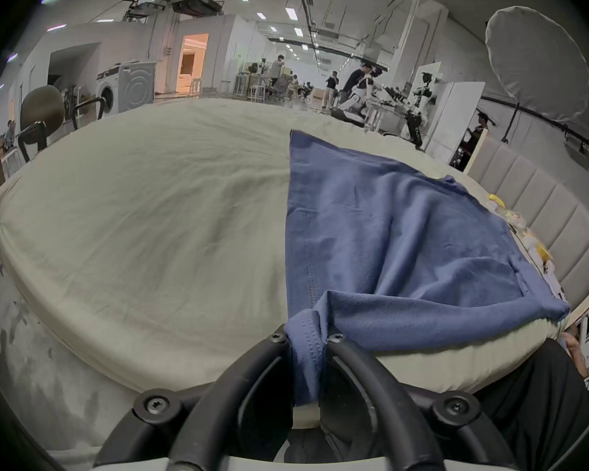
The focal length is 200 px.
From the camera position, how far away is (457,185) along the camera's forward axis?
16.85 inches

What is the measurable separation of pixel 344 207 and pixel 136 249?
0.21 m

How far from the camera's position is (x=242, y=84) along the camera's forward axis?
4751 millimetres

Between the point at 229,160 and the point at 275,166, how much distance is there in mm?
66

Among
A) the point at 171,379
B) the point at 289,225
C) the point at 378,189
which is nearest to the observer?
the point at 171,379

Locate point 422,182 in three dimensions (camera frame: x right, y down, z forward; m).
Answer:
(0.285, -0.120, 0.376)

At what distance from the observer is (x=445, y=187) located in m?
0.42

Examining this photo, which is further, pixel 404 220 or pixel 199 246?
pixel 404 220

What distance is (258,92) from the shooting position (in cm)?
455.3

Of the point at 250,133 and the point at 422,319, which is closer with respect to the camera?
the point at 422,319

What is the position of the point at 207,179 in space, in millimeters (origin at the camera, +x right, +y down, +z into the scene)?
(-100, -64, 211)

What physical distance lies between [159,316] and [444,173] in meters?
0.97

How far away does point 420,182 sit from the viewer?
1.220 ft

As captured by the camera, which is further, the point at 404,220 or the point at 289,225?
the point at 404,220

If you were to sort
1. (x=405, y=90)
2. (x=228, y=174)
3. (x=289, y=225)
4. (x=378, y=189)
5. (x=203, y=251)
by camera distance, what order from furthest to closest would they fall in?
(x=405, y=90) → (x=378, y=189) → (x=228, y=174) → (x=289, y=225) → (x=203, y=251)

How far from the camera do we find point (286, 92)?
5249 millimetres

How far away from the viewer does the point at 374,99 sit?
3197 mm

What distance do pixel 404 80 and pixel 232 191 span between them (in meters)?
6.34

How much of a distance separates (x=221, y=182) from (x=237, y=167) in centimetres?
4.5

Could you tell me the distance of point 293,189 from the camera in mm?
224

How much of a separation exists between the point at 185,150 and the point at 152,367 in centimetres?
29.9

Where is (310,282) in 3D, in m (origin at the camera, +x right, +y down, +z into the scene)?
(0.011, 0.033, 0.138)

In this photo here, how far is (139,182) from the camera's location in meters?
0.19
